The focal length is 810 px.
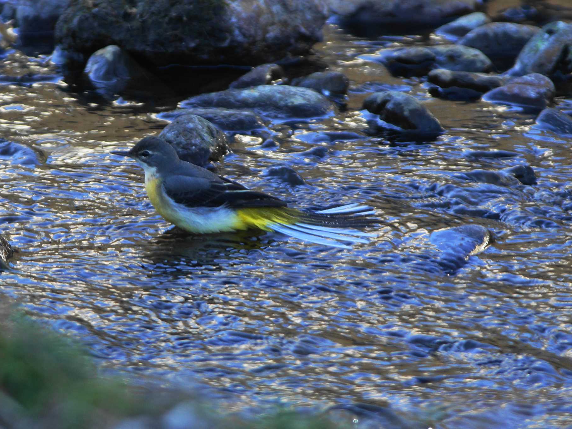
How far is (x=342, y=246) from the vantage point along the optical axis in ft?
21.5

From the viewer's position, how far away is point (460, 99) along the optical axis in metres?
10.2

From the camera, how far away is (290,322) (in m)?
5.38

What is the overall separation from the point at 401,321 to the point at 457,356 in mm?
531

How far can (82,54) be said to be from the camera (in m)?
11.3

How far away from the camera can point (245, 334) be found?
205 inches

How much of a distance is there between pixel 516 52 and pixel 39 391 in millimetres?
11321

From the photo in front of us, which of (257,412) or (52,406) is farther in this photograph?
(257,412)

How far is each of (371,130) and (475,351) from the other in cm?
459

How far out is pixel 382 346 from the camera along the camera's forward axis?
511cm

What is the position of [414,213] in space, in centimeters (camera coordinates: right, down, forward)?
(113, -1, 713)

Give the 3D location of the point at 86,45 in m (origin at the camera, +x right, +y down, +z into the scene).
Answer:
(-2.77, -2.35, 11.22)

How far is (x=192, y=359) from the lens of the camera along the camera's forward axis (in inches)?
191

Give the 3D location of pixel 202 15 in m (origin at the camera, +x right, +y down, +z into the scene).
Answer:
(-1.12, -2.66, 10.80)

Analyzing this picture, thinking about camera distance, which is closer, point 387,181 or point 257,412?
point 257,412

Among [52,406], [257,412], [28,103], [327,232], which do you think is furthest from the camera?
[28,103]

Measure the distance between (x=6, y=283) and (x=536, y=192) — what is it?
4.72m

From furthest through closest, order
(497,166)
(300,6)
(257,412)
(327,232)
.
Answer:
(300,6), (497,166), (327,232), (257,412)

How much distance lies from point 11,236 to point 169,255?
4.14 feet

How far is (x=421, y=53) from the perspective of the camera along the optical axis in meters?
11.3

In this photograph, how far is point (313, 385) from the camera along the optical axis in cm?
462

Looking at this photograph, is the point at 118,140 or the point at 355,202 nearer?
the point at 355,202

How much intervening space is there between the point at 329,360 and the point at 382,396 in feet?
1.63
